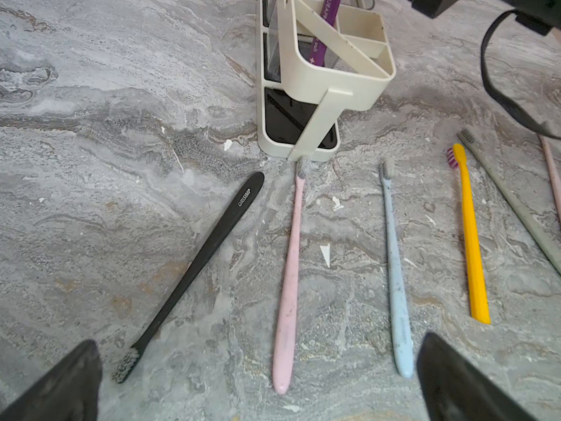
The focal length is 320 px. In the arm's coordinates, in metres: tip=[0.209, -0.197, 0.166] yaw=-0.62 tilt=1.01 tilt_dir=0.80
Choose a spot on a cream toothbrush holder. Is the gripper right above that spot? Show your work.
Cream toothbrush holder: at (335, 92)
Going straight down, the gripper lands at: (208, 358)
Error right in the image: about 0.071 m
Error up in the image: about 0.157 m
Image right, in the arm's axes = (cos(yaw), sin(yaw)) = (cos(-0.62), sin(-0.62)) = (0.814, -0.581)
Image up, in the arm's axes = (-sin(yaw), cos(yaw)) = (0.581, 0.814)
Move = error right * image right + error up * image up = 0.071 * (0.814, -0.581) + 0.157 * (0.581, 0.814) = (0.149, 0.087) m
Goal = tip + move = (0.209, -0.197) + (0.149, 0.087) = (0.358, -0.110) m
Distance to move = sqrt(0.149^2 + 0.087^2) = 0.173 m
Lined up (within 0.02 m)? 0.173 >= 0.02, so no
